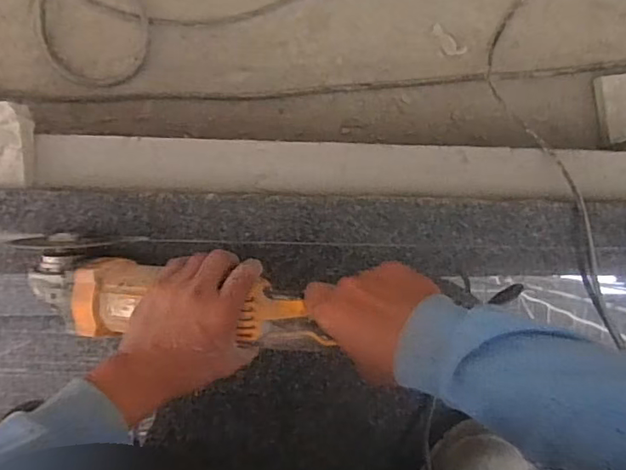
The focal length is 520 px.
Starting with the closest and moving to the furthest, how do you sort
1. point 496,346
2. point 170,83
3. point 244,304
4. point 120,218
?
point 496,346 < point 244,304 < point 120,218 < point 170,83

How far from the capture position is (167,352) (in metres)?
0.42

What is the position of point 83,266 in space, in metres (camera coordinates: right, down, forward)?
(-0.212, 0.029, 0.492)

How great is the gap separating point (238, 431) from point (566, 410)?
1.223ft

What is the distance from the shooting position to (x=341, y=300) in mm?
397

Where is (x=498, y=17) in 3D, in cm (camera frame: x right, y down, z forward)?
(27.5, -32.1, 75.4)

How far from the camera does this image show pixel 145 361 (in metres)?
0.41

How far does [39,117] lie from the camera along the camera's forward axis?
0.74 meters

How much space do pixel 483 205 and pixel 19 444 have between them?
47.5 centimetres

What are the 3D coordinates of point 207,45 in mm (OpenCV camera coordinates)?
(-148, -268, 739)

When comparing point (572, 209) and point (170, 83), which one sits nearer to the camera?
point (572, 209)

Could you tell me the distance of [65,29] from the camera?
0.75 meters

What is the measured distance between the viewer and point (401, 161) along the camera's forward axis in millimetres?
617

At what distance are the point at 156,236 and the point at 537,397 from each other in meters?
0.41

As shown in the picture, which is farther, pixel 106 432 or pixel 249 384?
pixel 249 384

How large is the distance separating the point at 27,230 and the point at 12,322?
0.10m

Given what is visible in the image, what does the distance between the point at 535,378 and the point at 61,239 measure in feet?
1.47

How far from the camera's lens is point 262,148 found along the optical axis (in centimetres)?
60.7

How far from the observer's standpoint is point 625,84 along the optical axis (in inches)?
29.67

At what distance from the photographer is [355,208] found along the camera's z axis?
0.57 m

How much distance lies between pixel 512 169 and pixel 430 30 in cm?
27.3

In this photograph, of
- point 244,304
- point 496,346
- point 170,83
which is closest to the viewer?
point 496,346

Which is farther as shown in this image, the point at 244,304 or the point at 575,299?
the point at 575,299
